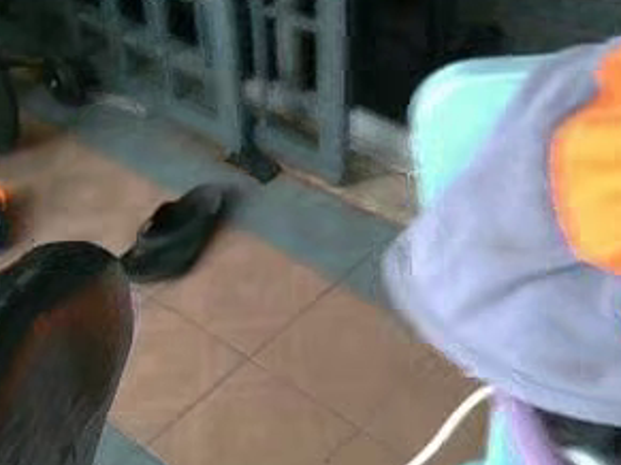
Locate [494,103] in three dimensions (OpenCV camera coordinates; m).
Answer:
(0.093, -0.065, 0.436)

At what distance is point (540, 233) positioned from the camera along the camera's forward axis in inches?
13.85

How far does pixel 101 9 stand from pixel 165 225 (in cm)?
44.3

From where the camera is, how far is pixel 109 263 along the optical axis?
0.310ft

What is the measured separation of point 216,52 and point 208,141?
17.8 cm

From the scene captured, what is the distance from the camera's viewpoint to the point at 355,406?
100.7 centimetres

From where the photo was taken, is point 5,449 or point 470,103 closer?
point 5,449

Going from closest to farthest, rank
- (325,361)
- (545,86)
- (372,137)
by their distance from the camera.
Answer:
(545,86) → (325,361) → (372,137)

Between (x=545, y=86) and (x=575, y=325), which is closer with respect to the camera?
(x=575, y=325)

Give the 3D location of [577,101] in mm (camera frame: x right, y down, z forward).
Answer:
(120, -59, 384)

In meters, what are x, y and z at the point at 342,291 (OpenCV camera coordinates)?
(0.043, 0.079, 1.132)

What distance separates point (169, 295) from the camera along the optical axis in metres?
1.143

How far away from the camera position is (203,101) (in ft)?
4.483

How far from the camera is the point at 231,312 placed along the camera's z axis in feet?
3.671

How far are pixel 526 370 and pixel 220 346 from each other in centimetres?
78.1

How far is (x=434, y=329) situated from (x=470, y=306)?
0.92 inches

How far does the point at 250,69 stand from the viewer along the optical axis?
4.233 feet

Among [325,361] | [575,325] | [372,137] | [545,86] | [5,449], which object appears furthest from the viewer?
[372,137]

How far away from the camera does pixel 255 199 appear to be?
127.8cm

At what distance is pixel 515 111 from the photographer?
41.9 cm

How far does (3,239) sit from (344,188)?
1.595ft

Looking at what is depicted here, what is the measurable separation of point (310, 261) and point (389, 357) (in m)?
0.193
